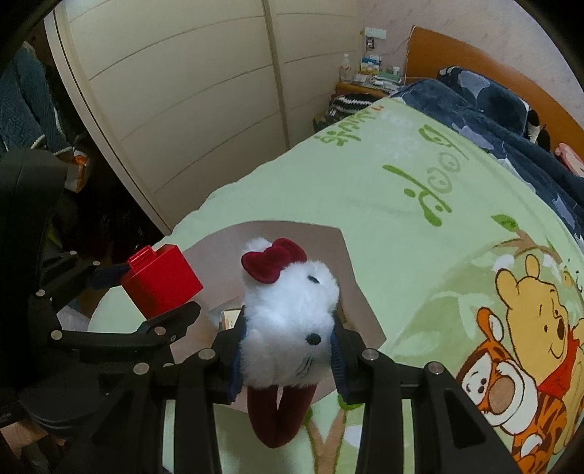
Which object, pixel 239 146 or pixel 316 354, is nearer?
pixel 316 354

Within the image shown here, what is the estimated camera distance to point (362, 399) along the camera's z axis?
0.206ft

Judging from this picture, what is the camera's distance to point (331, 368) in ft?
0.28

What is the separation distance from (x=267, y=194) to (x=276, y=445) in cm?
42.5

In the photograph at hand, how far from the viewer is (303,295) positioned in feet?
0.32

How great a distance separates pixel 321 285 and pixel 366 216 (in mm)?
335

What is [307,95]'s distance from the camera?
1.10 m

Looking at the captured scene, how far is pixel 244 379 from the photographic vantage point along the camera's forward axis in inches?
3.27

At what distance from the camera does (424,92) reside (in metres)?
0.77

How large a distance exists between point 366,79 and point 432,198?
4.290ft

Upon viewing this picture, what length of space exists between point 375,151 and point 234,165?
812 millimetres

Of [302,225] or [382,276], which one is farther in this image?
[382,276]

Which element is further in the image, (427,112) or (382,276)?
(427,112)

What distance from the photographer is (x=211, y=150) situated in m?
0.95

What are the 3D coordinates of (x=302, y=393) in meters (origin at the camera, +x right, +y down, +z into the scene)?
(0.008, 0.071, 0.096)

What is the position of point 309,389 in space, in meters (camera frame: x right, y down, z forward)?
(0.011, 0.069, 0.097)

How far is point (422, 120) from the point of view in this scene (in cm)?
59.8

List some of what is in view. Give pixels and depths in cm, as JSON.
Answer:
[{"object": "white plush toy", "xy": [288, 321], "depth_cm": 9.1}]
